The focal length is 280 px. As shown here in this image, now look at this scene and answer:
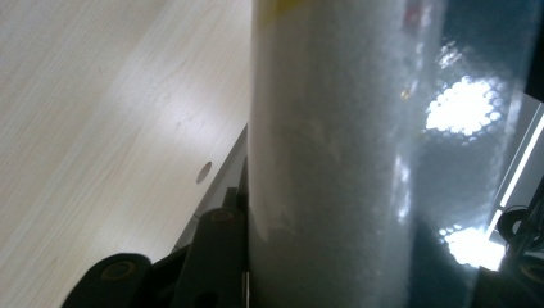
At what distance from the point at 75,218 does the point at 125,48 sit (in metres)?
0.174

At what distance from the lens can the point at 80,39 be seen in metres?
0.183

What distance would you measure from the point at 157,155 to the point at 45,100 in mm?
179

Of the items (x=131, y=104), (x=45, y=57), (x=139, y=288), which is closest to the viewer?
(x=139, y=288)

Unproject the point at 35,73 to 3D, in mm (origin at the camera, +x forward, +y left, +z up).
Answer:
(168, 143, 49)

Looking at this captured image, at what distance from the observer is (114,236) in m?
0.362

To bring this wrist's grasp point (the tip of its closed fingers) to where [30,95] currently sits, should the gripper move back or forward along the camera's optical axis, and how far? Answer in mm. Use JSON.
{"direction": "forward", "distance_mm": 59}

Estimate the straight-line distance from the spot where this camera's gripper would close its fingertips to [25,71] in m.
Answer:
0.170

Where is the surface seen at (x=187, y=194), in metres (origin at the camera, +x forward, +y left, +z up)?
(0.543, 0.162, -0.079)

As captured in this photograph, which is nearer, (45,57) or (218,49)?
(45,57)

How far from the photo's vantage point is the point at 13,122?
0.562 feet

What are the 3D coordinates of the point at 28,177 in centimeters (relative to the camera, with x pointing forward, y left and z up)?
(20.0, 17.5, -1.7)

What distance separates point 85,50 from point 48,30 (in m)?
0.028

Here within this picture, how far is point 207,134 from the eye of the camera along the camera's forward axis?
47.7 cm

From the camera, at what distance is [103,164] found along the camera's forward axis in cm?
26.8

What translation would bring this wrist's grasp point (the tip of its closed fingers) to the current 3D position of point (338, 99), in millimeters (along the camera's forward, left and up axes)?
(-57, -4, 17)

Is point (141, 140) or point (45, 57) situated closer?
point (45, 57)

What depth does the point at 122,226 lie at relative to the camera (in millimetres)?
366

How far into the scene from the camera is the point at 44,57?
16.8 cm

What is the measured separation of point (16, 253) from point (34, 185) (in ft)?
0.221

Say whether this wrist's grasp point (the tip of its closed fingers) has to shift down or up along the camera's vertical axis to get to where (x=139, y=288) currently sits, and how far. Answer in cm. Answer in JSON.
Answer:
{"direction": "down", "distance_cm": 2.1}

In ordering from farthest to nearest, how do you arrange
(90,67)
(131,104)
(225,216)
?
(131,104), (90,67), (225,216)

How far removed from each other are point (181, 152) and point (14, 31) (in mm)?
277

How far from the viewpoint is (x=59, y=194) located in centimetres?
23.6

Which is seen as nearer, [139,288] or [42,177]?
[139,288]

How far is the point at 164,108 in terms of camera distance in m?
0.319

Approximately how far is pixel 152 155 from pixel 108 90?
0.131 m
